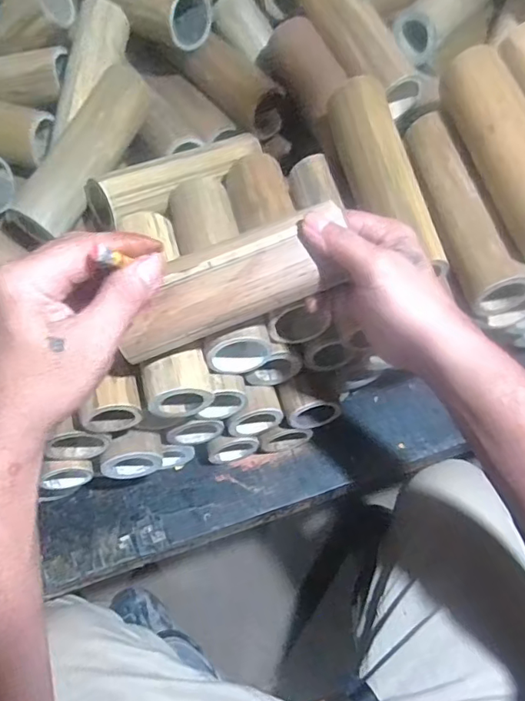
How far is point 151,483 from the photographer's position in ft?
1.84

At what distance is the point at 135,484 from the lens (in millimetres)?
565

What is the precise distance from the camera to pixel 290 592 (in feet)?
3.18

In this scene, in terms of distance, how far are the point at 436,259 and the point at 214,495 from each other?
31.6cm

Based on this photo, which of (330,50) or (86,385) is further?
(330,50)

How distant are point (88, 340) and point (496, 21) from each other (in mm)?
566

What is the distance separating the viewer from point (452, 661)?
1.536 feet

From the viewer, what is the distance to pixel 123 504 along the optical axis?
551 mm

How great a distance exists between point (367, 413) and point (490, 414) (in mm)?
254

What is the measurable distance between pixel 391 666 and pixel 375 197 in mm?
436

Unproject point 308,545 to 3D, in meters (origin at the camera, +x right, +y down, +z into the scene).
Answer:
(0.091, 0.387, 1.017)

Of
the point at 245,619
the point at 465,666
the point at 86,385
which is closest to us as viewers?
the point at 86,385

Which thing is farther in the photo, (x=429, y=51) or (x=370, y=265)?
(x=429, y=51)

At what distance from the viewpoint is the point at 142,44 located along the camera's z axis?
66.8 centimetres

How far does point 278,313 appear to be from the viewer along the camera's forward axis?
43.6cm

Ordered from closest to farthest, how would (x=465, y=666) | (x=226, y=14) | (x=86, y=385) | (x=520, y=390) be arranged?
(x=86, y=385), (x=520, y=390), (x=465, y=666), (x=226, y=14)

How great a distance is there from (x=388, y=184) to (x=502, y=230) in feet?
0.31

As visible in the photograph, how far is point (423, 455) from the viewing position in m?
0.56

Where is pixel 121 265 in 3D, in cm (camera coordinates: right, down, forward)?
(-7.6, -4.4, 29.9)

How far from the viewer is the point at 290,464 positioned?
0.56 metres

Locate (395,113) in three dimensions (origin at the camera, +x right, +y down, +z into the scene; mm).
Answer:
(132, -231, 563)

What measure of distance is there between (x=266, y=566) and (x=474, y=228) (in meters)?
0.78

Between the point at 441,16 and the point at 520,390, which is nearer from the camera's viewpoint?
the point at 520,390
